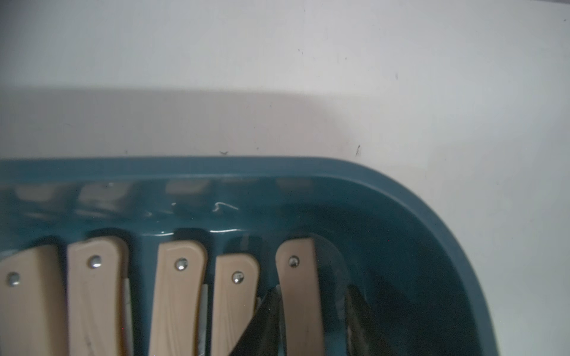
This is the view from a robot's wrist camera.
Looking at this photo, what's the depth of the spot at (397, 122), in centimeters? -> 14.1
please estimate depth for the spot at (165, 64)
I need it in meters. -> 0.124
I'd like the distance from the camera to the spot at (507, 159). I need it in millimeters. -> 150
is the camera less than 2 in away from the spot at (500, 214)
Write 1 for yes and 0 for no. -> 0
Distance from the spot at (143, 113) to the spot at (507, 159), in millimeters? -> 254
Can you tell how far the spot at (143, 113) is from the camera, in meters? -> 0.119
